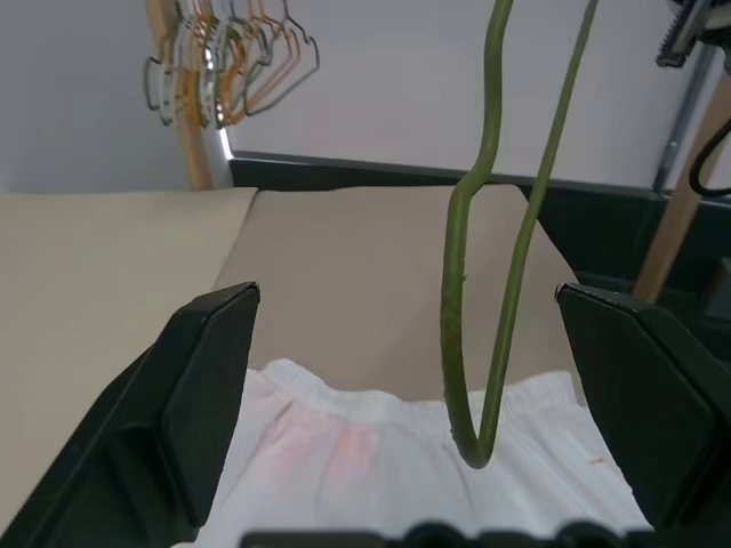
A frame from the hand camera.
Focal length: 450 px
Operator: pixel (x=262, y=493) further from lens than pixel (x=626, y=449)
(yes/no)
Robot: yes
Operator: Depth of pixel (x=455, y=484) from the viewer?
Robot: From the viewpoint of this photo, pixel (x=455, y=484) is 11.1 inches away.
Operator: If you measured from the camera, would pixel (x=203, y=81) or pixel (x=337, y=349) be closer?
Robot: Of pixel (x=203, y=81) and pixel (x=337, y=349), the lower depth value goes to pixel (x=337, y=349).
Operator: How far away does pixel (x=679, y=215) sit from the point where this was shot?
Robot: Seen from the camera, pixel (x=679, y=215) lies at a depth of 25.6 inches.
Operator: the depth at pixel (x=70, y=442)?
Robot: From where the picture was taken, pixel (x=70, y=442) is about 2.4 inches away.
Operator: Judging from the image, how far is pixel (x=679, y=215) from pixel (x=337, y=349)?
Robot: The distance of pixel (x=679, y=215) from pixel (x=337, y=349) is about 22.6 inches.
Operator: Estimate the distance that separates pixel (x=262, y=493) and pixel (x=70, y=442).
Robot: The vector from pixel (x=262, y=493) to pixel (x=70, y=442) has a length of 9.7 inches.
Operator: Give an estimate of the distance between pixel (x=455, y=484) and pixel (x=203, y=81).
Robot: The segment joining pixel (x=455, y=484) and pixel (x=203, y=81) has a length of 20.7 inches.
